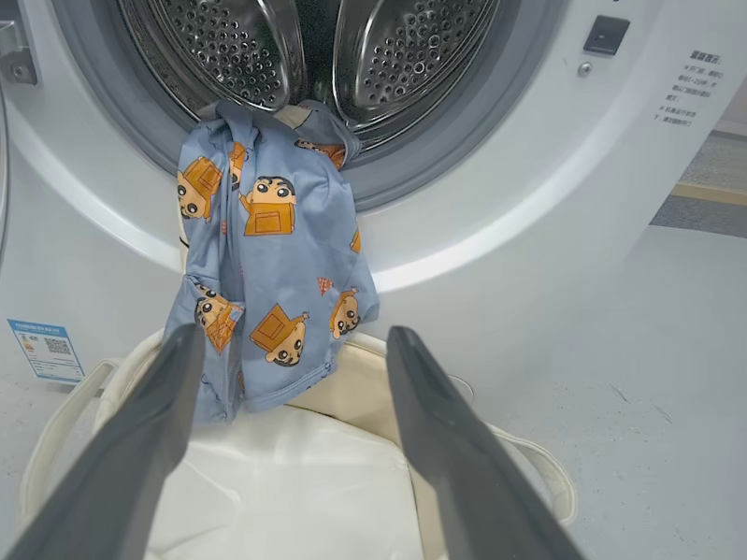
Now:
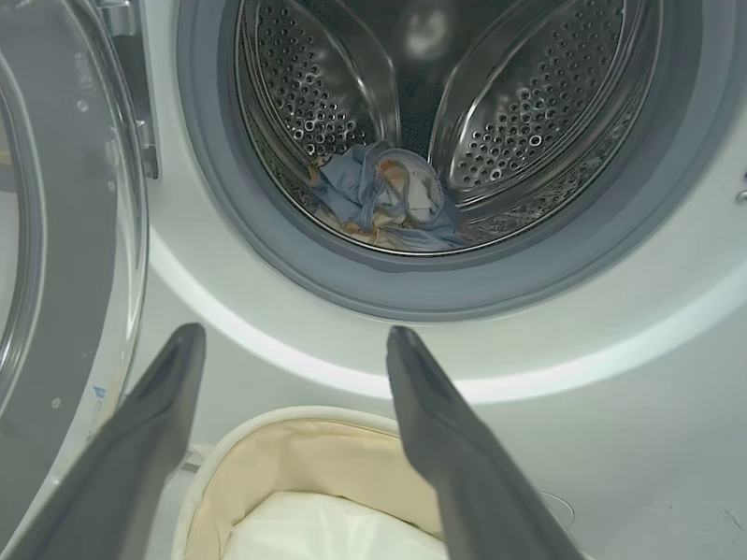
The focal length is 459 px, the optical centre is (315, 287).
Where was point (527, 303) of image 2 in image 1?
[410, 191]
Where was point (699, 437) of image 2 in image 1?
[572, 307]
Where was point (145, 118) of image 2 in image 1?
[14, 18]
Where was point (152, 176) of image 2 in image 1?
[32, 81]
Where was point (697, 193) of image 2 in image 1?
[545, 69]
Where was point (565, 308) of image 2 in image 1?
[444, 194]
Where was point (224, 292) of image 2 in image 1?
[126, 205]
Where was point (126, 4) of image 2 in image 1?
out of view
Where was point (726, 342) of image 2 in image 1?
[582, 212]
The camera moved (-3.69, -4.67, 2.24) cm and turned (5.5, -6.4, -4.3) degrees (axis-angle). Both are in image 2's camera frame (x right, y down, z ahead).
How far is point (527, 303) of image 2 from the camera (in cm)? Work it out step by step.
In image 1: (410, 191)
Lens distortion: small
With the camera's turn undone = (410, 191) rotated by (-5.5, 6.4, 4.3) degrees = (469, 243)
Disparity in y = 243 - 303 = -60 px
Pixels from centre = 243 - 287 = -44 px
Depth = (focal length * move down - pixels from centre * move ahead) / disparity = (459 * (-4.67) - (-44) * 2.24) / (-60) = (-2143.53 - (-98.56)) / (-60) = -2044.97 / (-60) = 34.1 cm
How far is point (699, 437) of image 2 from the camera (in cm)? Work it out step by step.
In image 1: (572, 307)
Lens distortion: too large to triangulate
Estimated depth: about 36.8 cm
